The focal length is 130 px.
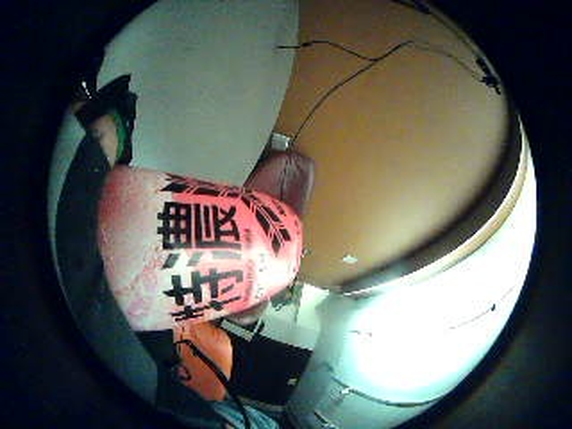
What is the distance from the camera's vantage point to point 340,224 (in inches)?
43.08

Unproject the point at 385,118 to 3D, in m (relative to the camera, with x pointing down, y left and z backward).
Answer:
(-0.451, -0.486, -0.515)

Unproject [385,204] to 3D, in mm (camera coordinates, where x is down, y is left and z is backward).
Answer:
(-14, -674, -834)

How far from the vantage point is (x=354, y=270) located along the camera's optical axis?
5.039ft

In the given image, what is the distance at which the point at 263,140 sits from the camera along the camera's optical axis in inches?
20.25

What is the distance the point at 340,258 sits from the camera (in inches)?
56.38

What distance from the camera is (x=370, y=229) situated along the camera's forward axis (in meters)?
1.02

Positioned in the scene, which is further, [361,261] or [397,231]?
[361,261]

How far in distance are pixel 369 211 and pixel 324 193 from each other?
0.37m

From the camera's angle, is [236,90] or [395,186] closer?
[236,90]

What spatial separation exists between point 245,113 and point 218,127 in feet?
0.36

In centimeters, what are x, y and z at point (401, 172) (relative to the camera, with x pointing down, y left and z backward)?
(-20.8, -67.4, -65.5)

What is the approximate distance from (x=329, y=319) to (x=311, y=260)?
98.52 inches

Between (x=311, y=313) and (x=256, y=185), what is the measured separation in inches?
147.89

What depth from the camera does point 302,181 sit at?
78.8cm

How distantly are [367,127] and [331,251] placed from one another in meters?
1.21

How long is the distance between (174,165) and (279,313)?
3.94 m

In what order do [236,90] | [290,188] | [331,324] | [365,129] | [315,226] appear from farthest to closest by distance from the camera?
[331,324] → [315,226] → [290,188] → [365,129] → [236,90]

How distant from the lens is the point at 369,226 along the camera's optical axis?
1004 mm

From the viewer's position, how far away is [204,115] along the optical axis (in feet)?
0.69

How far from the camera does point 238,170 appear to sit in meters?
0.44

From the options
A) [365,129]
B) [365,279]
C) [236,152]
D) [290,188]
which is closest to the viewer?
[236,152]

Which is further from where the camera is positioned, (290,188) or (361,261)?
(361,261)
